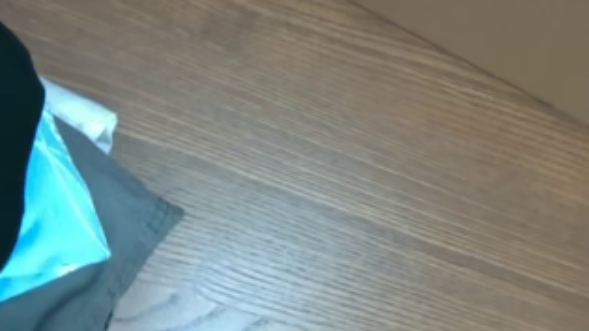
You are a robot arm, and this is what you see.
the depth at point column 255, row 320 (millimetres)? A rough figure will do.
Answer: roughly 408 mm
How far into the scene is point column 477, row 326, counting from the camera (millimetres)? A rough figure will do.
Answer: roughly 470 mm
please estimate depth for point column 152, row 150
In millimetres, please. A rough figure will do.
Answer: roughly 410 mm
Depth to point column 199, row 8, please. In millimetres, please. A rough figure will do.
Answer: roughly 443 mm
